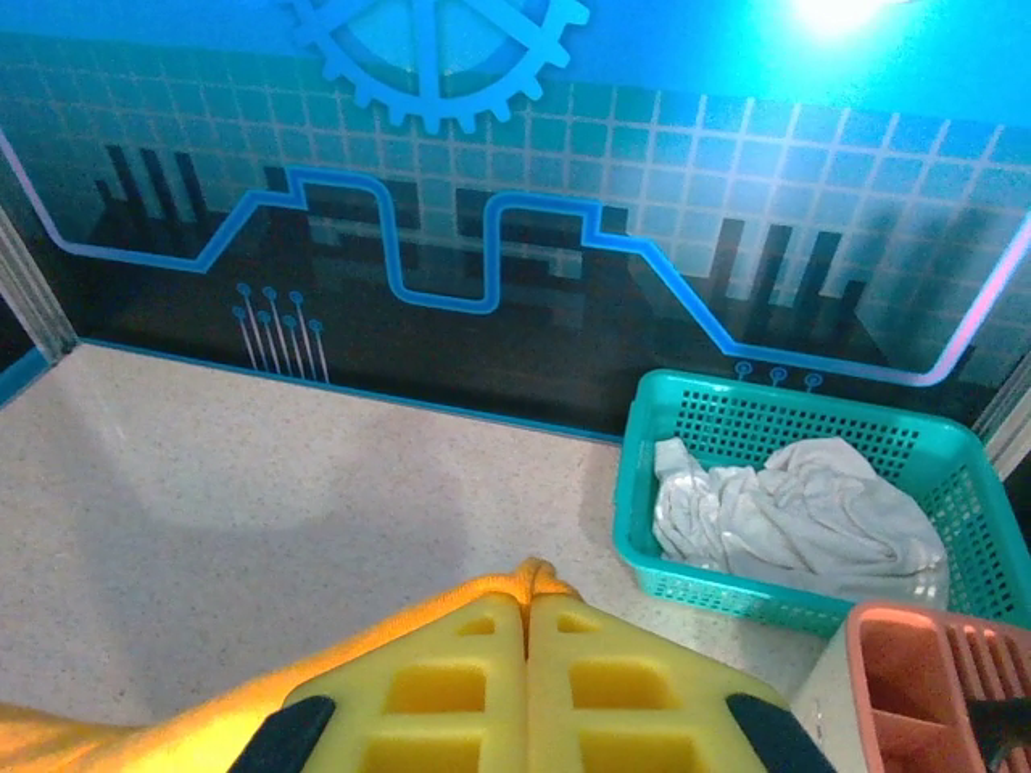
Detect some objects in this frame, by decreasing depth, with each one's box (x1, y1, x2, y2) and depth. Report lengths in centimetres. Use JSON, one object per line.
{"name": "teal plastic basket", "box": [614, 370, 1031, 636], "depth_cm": 65.6}
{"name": "white cloth", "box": [652, 438, 949, 609], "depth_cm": 63.8}

